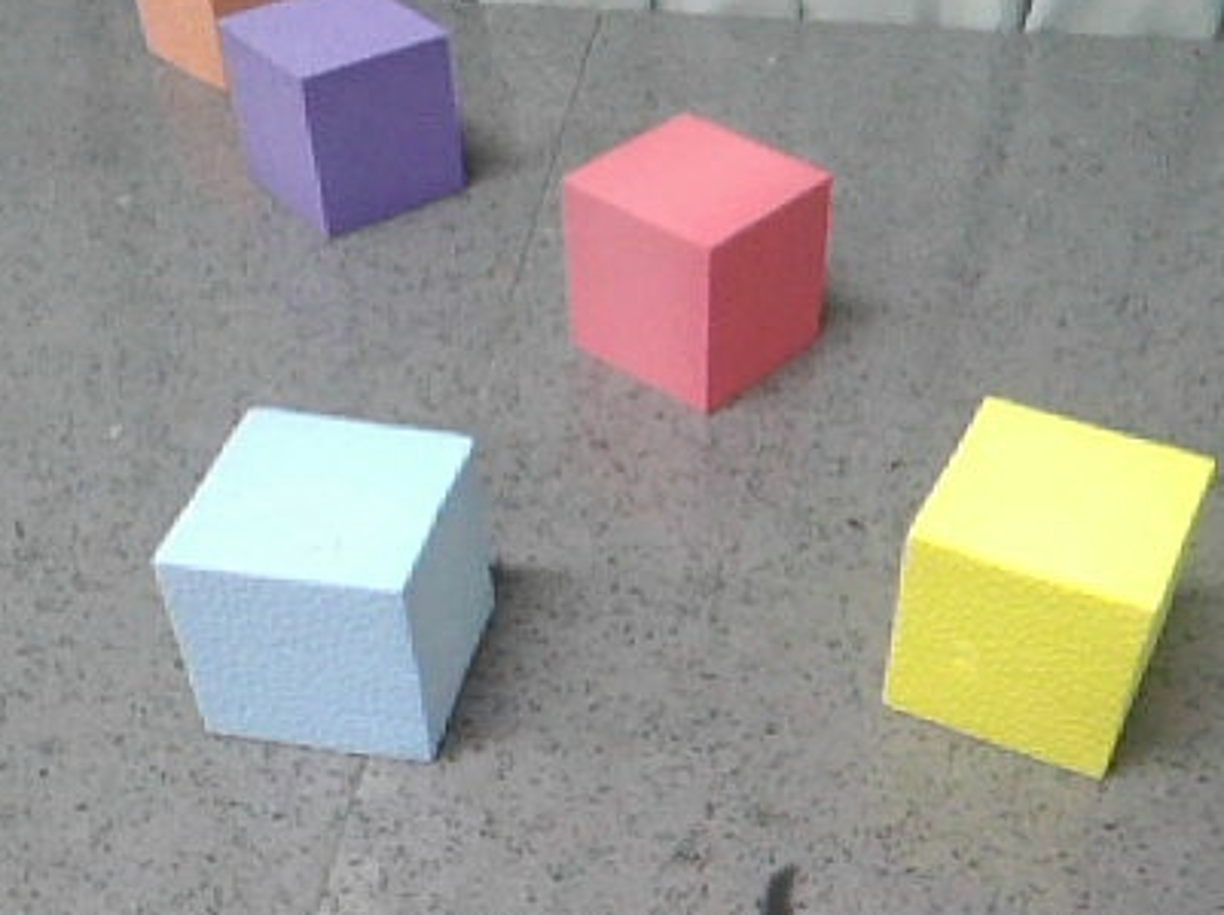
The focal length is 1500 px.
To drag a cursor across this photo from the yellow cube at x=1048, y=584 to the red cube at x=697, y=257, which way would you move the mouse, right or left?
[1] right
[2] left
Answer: 2
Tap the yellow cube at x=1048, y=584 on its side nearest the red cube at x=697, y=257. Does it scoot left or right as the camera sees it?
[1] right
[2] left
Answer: 1
